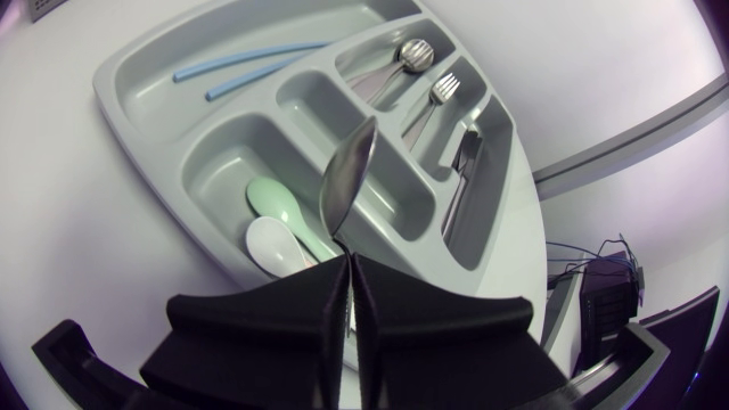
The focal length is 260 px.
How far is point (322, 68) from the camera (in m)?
0.150
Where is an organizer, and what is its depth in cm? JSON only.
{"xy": [201, 146], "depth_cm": 11.1}
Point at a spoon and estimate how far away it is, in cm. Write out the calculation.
Position in the image: (271, 199)
Endpoints: (249, 182), (321, 240)
Span in pixels = sqrt((321 - 249)**2 + (240 - 182)**2) = 92 px
Physical span ~ 5.6 cm
Distance from the camera = focal length * physical span / span in pixels = 260 * 5.6 / 92 = 15.8 cm
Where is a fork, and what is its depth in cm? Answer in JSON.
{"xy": [444, 89], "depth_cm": 30.3}
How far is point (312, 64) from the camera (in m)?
0.147
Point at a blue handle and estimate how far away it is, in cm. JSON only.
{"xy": [234, 58], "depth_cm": 16.3}
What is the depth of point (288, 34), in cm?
20.5
